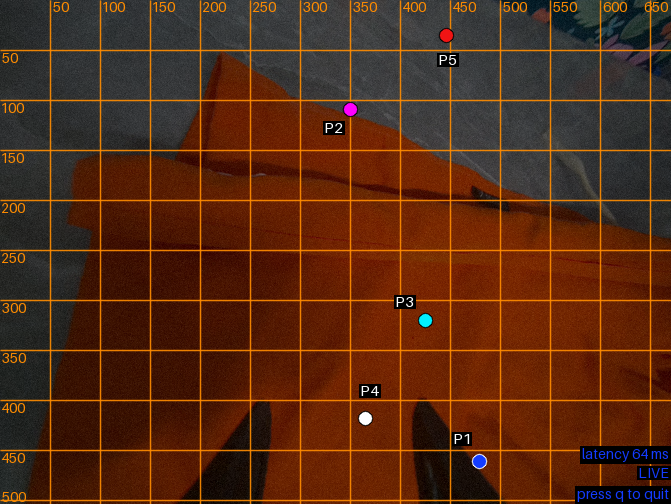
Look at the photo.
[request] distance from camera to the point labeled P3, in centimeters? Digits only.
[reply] 18.2
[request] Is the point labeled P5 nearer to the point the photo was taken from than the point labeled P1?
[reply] no
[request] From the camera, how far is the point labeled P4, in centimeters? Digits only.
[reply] 15.6
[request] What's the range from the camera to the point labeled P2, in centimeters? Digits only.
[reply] 21.1
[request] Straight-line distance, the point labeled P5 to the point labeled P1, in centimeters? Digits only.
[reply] 33.7
